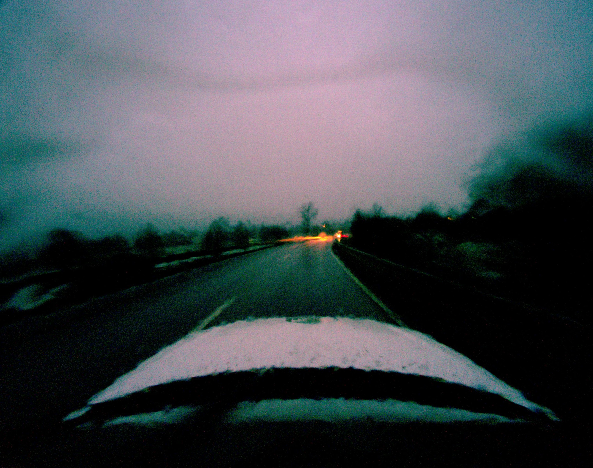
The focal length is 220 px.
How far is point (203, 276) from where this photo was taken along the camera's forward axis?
8.01 metres

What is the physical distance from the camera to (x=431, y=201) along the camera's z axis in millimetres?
21208

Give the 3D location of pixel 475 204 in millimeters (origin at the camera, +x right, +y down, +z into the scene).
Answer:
(6750, -1070, 8543)

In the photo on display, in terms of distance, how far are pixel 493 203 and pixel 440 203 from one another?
14815 mm

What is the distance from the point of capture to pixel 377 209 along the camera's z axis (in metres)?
41.1

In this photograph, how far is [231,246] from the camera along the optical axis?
1585 centimetres

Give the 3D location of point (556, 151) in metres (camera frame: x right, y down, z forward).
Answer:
(7.41, -2.33, 6.44)

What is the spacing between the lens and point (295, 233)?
44.5 meters

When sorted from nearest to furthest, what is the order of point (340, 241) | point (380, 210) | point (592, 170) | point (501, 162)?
1. point (592, 170)
2. point (501, 162)
3. point (340, 241)
4. point (380, 210)

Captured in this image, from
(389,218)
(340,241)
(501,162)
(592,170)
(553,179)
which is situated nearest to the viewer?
(592,170)

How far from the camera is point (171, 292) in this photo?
582 centimetres

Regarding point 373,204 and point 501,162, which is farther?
point 373,204

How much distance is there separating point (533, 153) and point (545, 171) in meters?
0.64

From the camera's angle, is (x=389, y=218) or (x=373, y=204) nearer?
(x=389, y=218)

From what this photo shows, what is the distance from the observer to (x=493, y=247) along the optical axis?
302 inches

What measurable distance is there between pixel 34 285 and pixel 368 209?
95.1ft

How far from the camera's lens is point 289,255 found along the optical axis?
15.9 m

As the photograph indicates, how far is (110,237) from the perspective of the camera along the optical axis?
32444 millimetres

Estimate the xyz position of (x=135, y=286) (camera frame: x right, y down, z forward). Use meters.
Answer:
(-4.90, 1.56, 6.57)

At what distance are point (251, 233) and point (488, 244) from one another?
56.2 feet

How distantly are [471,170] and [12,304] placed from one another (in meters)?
13.7

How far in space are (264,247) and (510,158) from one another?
22.1 m

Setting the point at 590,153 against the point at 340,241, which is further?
the point at 340,241
